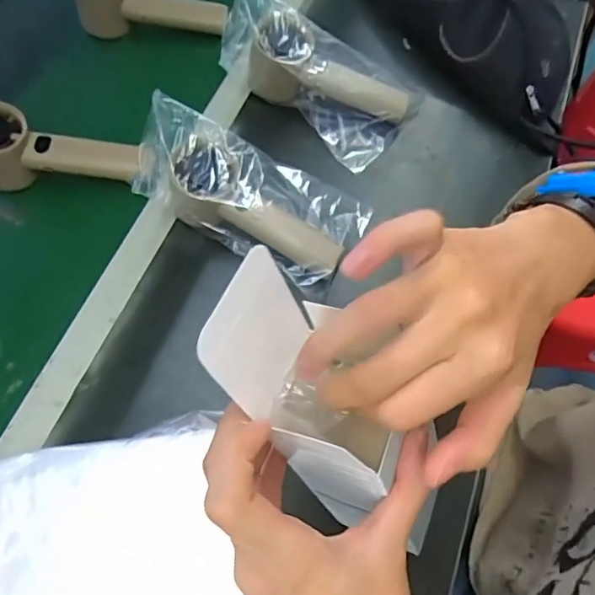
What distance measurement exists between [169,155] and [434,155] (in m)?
0.253

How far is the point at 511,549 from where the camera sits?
43.1cm

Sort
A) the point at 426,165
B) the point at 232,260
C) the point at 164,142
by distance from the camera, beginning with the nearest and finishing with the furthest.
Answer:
the point at 164,142, the point at 232,260, the point at 426,165

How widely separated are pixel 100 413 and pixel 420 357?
0.273 meters

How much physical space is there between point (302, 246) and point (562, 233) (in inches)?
8.45

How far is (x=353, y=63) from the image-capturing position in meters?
0.499

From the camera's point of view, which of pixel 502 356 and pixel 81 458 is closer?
pixel 502 356

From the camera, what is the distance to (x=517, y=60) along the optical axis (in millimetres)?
495

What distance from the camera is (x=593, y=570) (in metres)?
0.276

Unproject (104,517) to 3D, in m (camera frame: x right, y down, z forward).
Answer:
(-0.131, 0.149, 0.351)

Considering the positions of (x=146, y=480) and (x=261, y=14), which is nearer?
(x=146, y=480)

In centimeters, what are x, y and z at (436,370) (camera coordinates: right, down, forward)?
(5.3, 2.8, 19.8)

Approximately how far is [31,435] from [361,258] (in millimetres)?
312

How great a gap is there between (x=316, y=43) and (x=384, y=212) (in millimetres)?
174

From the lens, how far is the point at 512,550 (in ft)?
1.407

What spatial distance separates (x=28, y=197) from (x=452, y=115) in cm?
41.8

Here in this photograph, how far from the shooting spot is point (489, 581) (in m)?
0.426

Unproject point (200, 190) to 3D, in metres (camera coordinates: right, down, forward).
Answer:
(-0.077, -0.085, 0.406)

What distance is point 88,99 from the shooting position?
0.599 meters

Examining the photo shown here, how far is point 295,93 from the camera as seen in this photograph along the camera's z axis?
0.512 meters

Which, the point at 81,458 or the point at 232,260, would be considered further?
the point at 232,260

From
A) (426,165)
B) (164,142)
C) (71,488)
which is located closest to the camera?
(71,488)

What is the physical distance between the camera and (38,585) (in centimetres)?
32.6
